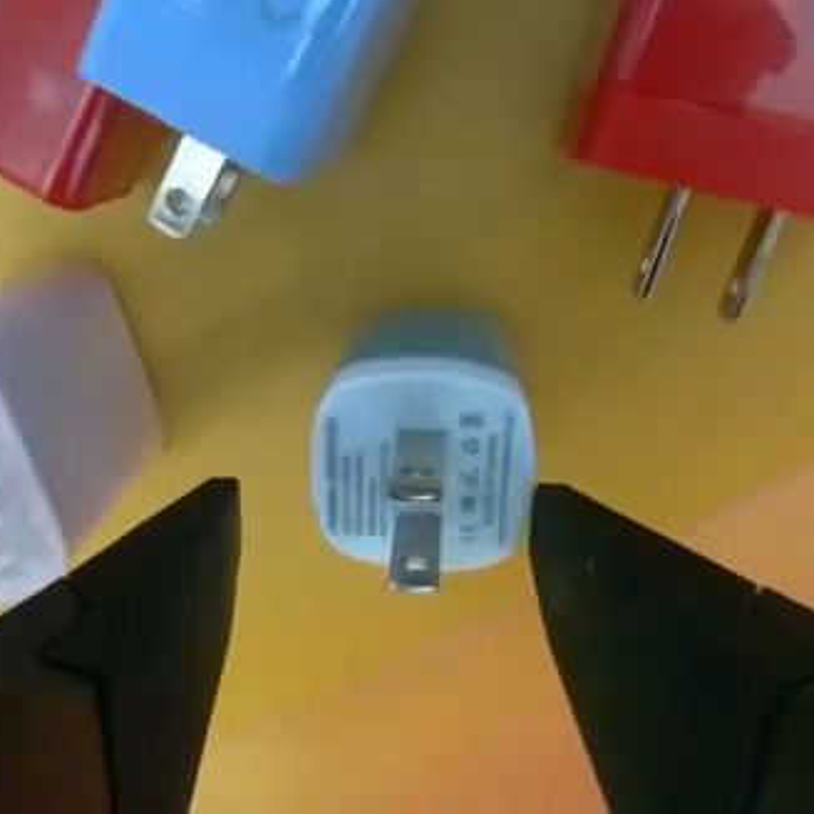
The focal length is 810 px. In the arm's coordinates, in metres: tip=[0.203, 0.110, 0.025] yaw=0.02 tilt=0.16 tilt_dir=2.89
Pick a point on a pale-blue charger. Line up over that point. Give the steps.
Pale-blue charger: pixel (425, 447)
Where the gripper would land: (381, 513)
Error right in the picture: about 0.005 m
Error up in the picture: about 0.010 m
Picture right, in the arm's axes = (cos(yaw), sin(yaw)) = (cos(0.02), sin(0.02)) = (1.000, 0.020)
Picture up, in the arm's axes = (-sin(yaw), cos(yaw)) = (-0.020, 1.000)
Move = error right * picture right + error up * picture up = 0.005 * (1.000, 0.020) + 0.010 * (-0.020, 1.000) = (0.005, 0.010) m
Target = tip + move = (0.203, 0.110) + (0.005, 0.010) = (0.208, 0.120) m
Length of the move = sqrt(0.005^2 + 0.010^2) = 0.011 m
Lined up already (within 0.02 m)? 0.011 < 0.02, so yes
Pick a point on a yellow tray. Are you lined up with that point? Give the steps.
Yellow tray: pixel (249, 346)
Where the gripper would land: (381, 513)
Error right in the picture: about -0.027 m
Error up in the picture: about 0.013 m
Picture right, in the arm's axes = (cos(yaw), sin(yaw)) = (cos(0.02), sin(0.02)) = (1.000, 0.020)
Picture up, in the arm's axes = (-sin(yaw), cos(yaw)) = (-0.020, 1.000)
Move = error right * picture right + error up * picture up = -0.027 * (1.000, 0.020) + 0.013 * (-0.020, 1.000) = (-0.027, 0.012) m
Target = tip + move = (0.203, 0.110) + (-0.027, 0.012) = (0.176, 0.122) m
Length of the move = sqrt((-0.027)^2 + 0.012^2) = 0.030 m
Lined up (within 0.02 m)? 0.030 >= 0.02, so no
